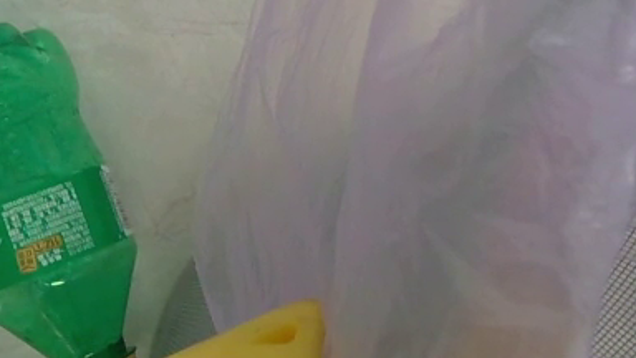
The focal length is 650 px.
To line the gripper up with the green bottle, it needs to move 12.4 centimetres left.
